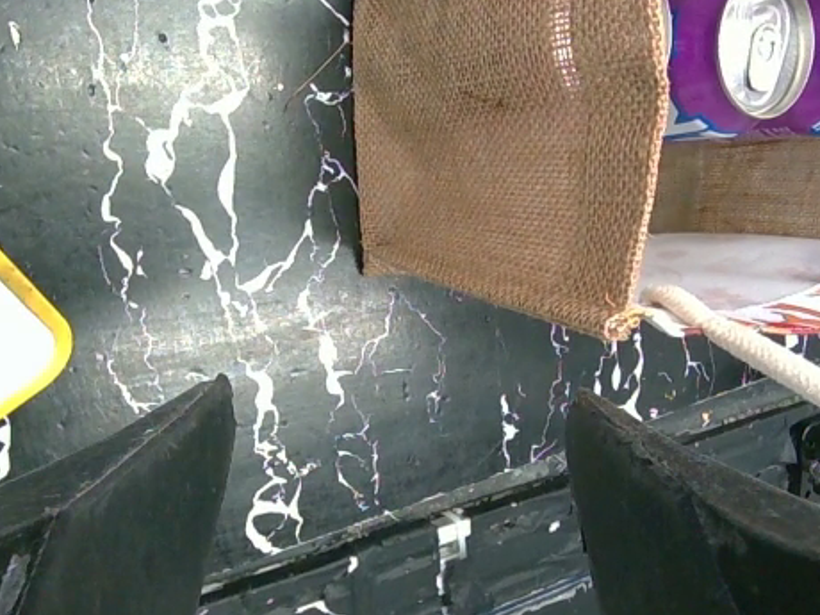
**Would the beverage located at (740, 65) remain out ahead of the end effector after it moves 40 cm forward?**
no

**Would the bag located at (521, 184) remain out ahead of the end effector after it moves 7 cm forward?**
yes

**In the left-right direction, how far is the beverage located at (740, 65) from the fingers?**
right: 12.4 cm

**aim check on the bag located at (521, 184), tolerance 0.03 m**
no

